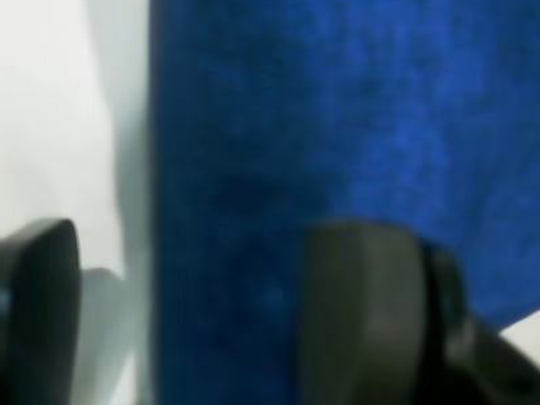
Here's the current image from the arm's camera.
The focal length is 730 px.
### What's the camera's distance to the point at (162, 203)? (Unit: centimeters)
12.9 centimeters.

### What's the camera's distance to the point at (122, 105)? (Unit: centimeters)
12.7 centimeters.

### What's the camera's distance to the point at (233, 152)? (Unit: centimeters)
13.0 centimeters.

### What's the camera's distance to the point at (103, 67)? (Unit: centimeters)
12.3 centimeters.

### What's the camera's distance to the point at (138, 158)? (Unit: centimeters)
13.0 centimeters.

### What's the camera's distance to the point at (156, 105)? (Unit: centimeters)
13.0 centimeters.

